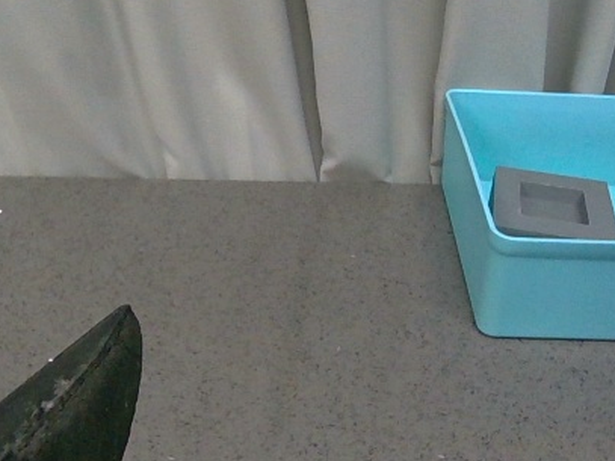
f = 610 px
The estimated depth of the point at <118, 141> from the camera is 25 inches.
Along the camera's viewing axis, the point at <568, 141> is 24 inches out.
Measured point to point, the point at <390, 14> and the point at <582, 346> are 13 inches apart.
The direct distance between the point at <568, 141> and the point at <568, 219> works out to 7 inches.
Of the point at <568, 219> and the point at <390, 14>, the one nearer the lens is the point at <568, 219>.
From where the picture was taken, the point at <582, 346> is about 18 inches away.
